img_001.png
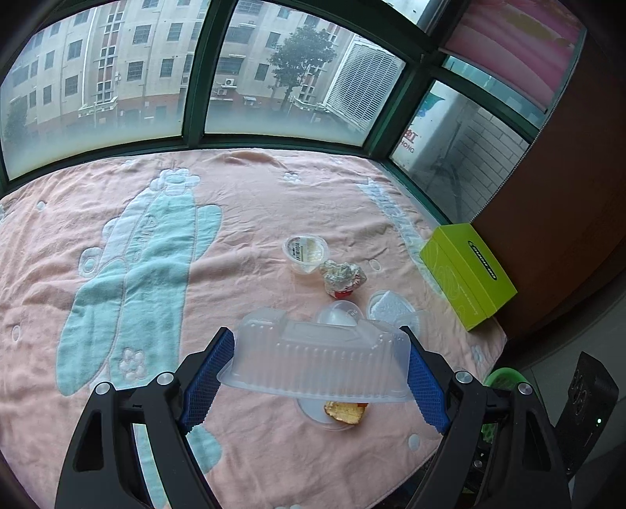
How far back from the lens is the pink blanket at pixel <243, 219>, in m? approximately 0.388 m
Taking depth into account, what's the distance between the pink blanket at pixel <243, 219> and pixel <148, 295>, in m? approximately 0.200 m
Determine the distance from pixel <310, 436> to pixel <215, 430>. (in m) approximately 0.101 m
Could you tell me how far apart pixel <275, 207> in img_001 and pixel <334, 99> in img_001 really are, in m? approximately 0.447 m
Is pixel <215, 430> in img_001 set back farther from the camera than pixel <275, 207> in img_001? no
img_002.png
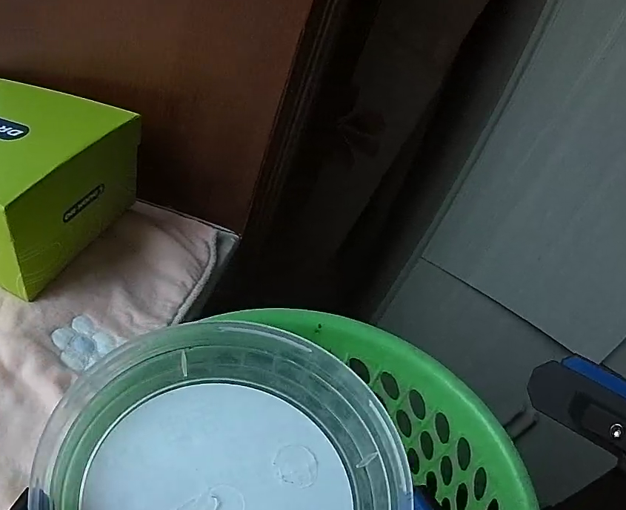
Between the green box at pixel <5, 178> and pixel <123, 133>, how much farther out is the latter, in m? approximately 0.077 m
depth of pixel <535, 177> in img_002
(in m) approximately 0.532 m
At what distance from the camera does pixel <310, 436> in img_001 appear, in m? approximately 0.215 m
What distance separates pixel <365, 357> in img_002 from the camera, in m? approximately 0.299 m
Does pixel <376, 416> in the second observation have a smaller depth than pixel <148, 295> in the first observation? yes
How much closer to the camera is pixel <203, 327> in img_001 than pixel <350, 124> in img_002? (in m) 0.391 m
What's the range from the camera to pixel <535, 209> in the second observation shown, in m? approximately 0.553 m
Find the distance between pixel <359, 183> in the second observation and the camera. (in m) approximately 0.703 m
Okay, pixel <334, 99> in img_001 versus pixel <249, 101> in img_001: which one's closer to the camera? pixel <249, 101> in img_001
